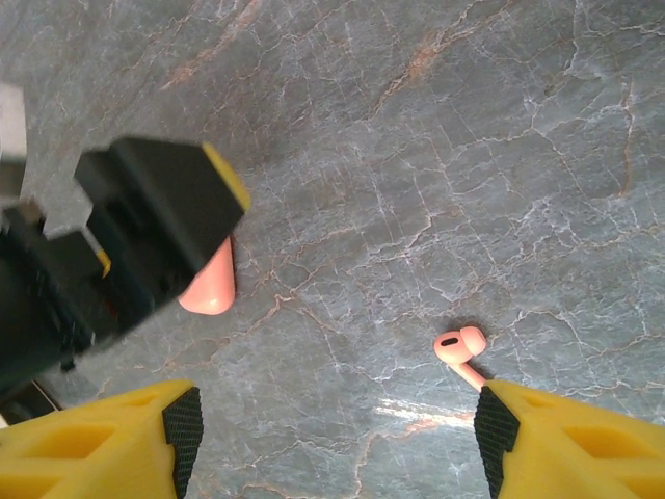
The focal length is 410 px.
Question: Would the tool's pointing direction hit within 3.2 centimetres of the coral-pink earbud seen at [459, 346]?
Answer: No

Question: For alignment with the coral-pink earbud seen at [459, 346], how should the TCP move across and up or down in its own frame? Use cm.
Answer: Move the gripper 5.5 centimetres right and 4.8 centimetres down.

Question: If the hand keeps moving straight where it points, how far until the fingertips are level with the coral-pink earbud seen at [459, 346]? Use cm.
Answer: Around 7.5 centimetres forward.

